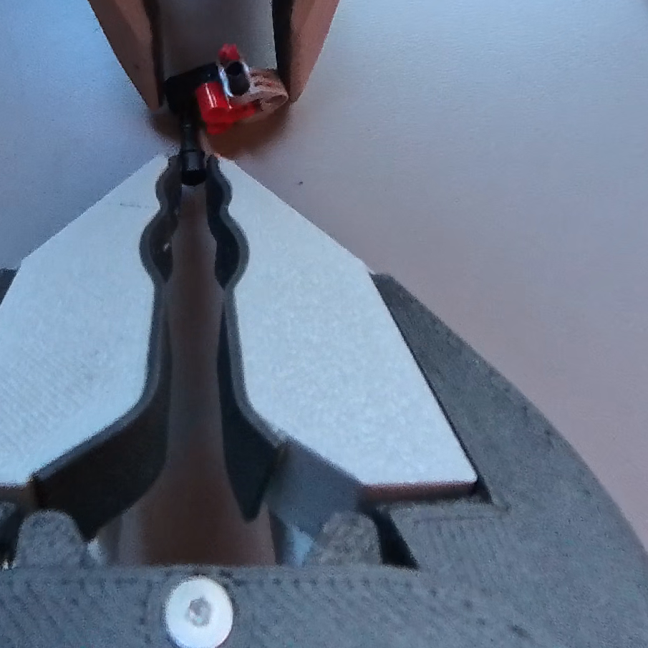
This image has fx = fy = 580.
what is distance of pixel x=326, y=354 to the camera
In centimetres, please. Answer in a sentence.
As far as I can tell, pixel x=326, y=354 is 8.5 cm from the camera.

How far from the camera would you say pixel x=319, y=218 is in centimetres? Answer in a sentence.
Seen from the camera, pixel x=319, y=218 lies at a depth of 15.5 cm.

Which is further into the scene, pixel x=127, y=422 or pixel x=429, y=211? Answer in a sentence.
Seen from the camera, of pixel x=127, y=422 and pixel x=429, y=211 the further one is pixel x=429, y=211.

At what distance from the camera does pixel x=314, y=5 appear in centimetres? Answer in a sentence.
The depth of pixel x=314, y=5 is 12.9 cm.

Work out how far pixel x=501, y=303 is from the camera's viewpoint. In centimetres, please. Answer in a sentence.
As far as I can tell, pixel x=501, y=303 is 15.9 cm from the camera.

